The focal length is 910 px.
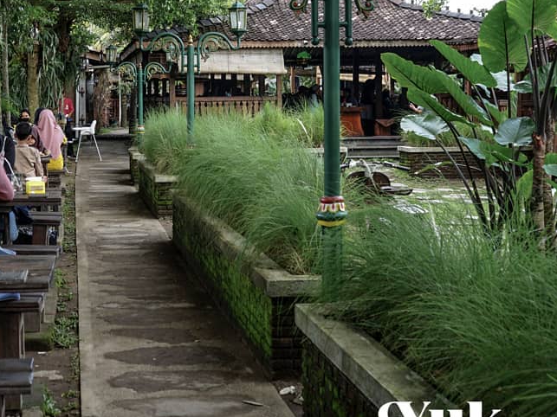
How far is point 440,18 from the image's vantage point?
2606 centimetres

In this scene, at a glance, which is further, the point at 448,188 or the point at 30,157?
the point at 448,188

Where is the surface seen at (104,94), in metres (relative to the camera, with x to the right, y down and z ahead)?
(-8.00, -5.24, 41.86)

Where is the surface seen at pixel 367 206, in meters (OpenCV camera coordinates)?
(0.59, -0.02, 6.10)

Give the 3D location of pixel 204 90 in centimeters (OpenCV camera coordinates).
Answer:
(-233, -374, 2880)

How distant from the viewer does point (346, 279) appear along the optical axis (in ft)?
14.8

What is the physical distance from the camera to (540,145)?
4603 mm

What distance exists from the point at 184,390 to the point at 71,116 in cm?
3015

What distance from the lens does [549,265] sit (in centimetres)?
345

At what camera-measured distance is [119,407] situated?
5.15 metres

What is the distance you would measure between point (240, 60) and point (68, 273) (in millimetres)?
17061

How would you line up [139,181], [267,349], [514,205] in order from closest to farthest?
[514,205], [267,349], [139,181]

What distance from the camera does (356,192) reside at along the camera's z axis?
657 centimetres

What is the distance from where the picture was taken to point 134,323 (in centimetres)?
714

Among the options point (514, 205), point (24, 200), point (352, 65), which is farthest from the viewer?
point (352, 65)

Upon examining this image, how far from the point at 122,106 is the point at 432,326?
51481 mm

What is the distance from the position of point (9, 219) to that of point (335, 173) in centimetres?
331

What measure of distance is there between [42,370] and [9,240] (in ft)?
6.25

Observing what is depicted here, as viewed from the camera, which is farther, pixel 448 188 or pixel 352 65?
pixel 352 65

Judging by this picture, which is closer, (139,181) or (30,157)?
(30,157)

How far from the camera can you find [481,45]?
5193mm

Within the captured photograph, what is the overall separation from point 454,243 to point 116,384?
2.50 m

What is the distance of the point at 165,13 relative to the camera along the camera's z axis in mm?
15292
